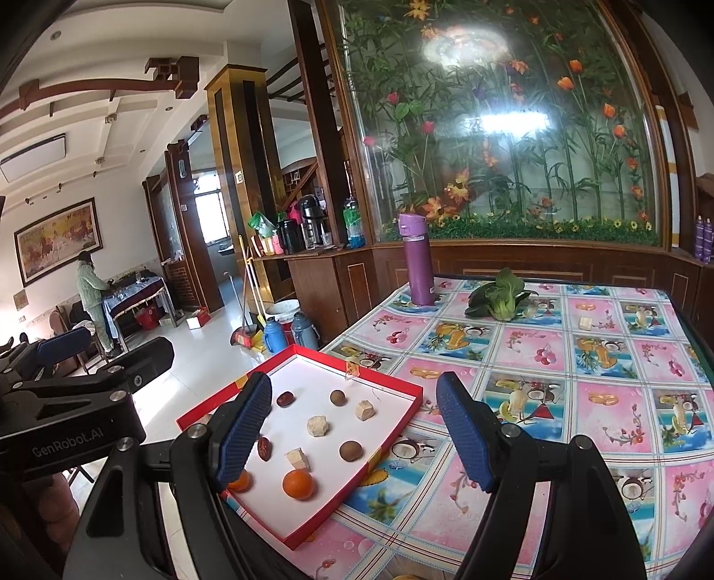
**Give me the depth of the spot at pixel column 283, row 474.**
Around 0.27 m.

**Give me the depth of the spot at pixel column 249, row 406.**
Around 0.09 m.

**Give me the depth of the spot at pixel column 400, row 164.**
Around 1.43 m.

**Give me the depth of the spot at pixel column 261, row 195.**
Around 2.09 m.

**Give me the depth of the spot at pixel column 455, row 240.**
Around 1.36 m.

